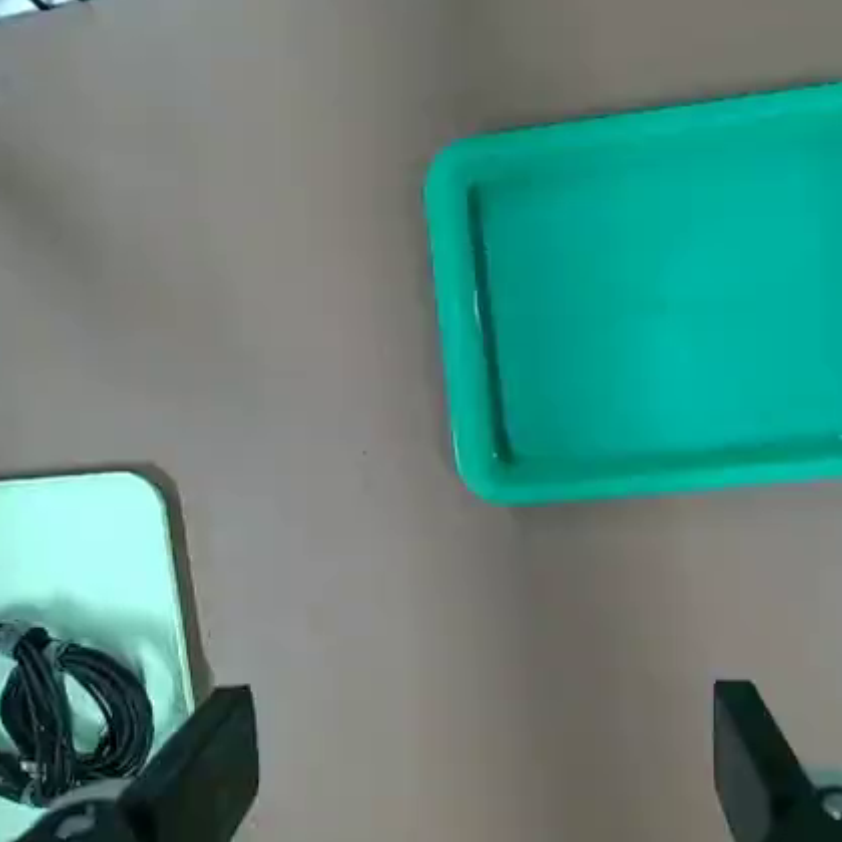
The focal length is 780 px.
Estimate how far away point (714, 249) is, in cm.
56.1
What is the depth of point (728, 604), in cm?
58.5
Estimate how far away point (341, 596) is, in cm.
62.9
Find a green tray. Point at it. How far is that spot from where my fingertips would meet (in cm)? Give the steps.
Where the fingertips would meet: at (491, 686), depth ~ 15.6 cm
Green tray: at (684, 289), depth ~ 56.7 cm
Ahead = object depth - fingertip depth = 56.7 - 15.6 = 41.1 cm
Right of the fingertips ~ 11.8 cm
Down from the fingertips ~ -14.6 cm
Straight-line distance = sqrt(ahead**2 + right**2 + down**2) = sqrt(41.1**2 + 11.8**2 + (-14.6)**2) = 45.2 cm
